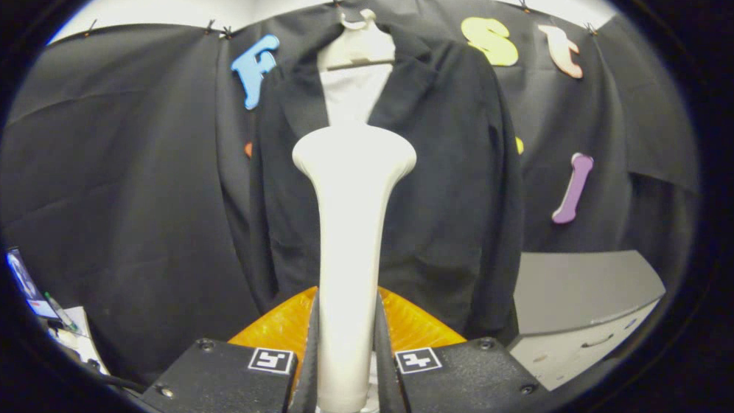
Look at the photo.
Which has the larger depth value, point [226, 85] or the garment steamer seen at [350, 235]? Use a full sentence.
Of point [226, 85] and the garment steamer seen at [350, 235], the more remote from the camera is point [226, 85].
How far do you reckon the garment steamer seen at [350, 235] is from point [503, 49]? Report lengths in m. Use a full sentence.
The estimated distance from point [503, 49] to the garment steamer seen at [350, 235] is 0.905 metres.
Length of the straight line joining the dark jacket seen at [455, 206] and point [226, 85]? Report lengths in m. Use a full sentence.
The distance of the dark jacket seen at [455, 206] from point [226, 85] is about 1.041 metres.
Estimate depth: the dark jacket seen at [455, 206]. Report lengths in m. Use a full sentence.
The depth of the dark jacket seen at [455, 206] is 0.295 metres.
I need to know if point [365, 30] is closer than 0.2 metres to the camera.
No.
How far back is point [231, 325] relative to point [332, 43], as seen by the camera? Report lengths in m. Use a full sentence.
The depth of point [231, 325] minus the depth of point [332, 43] comes out to 0.570 metres.
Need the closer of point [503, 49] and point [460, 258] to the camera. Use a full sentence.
Comparing point [503, 49] and point [460, 258], the smaller distance from the camera belongs to point [460, 258].
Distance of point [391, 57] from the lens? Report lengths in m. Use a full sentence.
Relative to the camera, point [391, 57] sits at a depth of 0.288 metres.
